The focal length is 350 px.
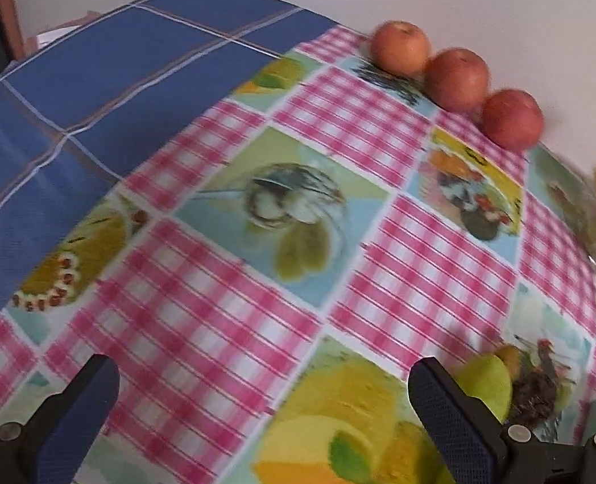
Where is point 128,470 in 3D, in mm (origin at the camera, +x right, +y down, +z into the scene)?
(-82, 115, 133)

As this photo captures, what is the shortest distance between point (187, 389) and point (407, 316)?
0.447ft

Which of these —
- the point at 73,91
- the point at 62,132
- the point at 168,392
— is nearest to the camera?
the point at 168,392

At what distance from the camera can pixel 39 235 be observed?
18.4cm

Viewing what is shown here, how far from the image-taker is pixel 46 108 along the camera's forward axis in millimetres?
242

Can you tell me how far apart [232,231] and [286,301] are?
0.182ft

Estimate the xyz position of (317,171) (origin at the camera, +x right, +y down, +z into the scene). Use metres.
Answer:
(0.014, -0.051, 0.250)

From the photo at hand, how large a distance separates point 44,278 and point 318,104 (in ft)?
0.83

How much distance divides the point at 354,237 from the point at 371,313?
5.3cm

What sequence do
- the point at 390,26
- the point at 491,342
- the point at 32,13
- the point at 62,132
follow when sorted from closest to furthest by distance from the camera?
the point at 491,342 → the point at 62,132 → the point at 390,26 → the point at 32,13

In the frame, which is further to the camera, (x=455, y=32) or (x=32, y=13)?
(x=32, y=13)

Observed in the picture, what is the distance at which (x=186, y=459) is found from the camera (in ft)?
0.47

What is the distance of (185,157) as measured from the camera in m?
0.24

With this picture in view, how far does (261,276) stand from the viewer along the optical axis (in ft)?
0.66

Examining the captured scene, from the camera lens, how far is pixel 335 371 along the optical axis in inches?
7.17

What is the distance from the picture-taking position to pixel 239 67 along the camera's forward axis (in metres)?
0.30

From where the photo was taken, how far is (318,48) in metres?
0.34

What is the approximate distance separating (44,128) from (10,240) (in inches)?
4.49

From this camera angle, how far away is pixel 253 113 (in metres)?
0.27

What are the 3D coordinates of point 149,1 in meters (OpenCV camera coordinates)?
(-0.199, -0.349, 0.378)

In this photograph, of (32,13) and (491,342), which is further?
(32,13)

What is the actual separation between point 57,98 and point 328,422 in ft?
1.13

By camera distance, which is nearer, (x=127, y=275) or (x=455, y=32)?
(x=127, y=275)
